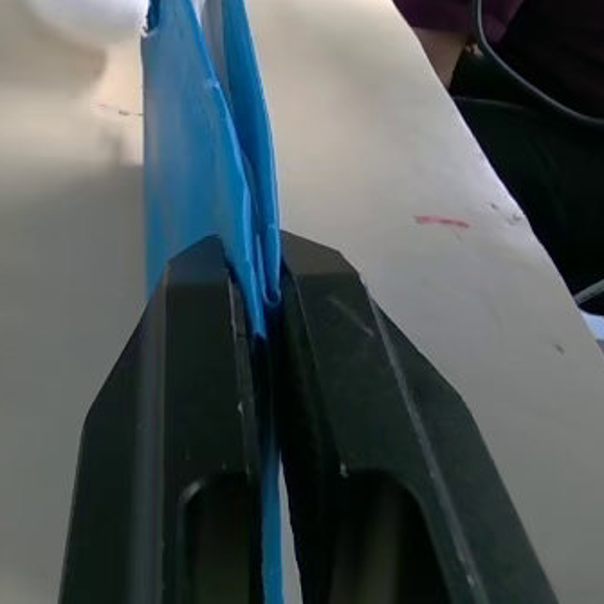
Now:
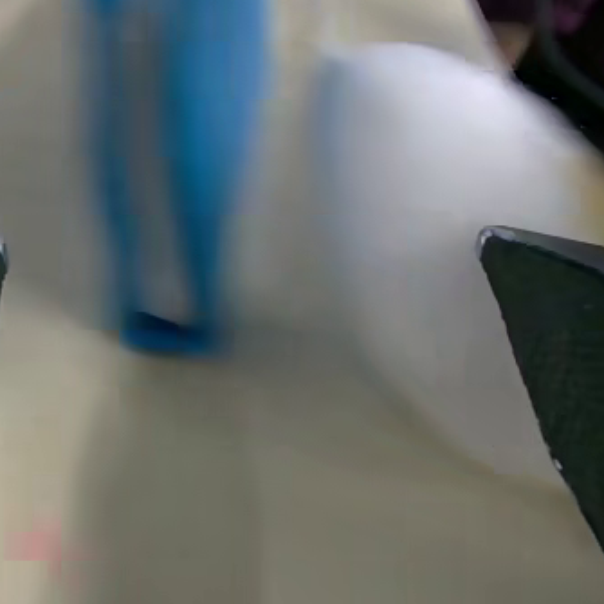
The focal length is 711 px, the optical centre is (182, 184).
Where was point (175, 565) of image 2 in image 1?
out of view
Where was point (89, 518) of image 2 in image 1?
out of view
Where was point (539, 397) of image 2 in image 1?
on the gripper
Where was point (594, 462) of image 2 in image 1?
on the gripper
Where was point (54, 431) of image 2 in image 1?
out of view
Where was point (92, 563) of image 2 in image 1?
out of view
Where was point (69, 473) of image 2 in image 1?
out of view
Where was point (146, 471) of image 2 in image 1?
out of view
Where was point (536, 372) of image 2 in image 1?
on the gripper
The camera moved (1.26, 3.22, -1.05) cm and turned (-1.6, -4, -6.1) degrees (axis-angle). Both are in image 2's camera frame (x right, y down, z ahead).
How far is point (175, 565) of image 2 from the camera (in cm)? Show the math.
Match in image 1: out of view, so can't triangulate
Depth: about 11.3 cm
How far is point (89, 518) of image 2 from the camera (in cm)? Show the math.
Match in image 1: out of view, so can't triangulate
Depth: about 11.6 cm
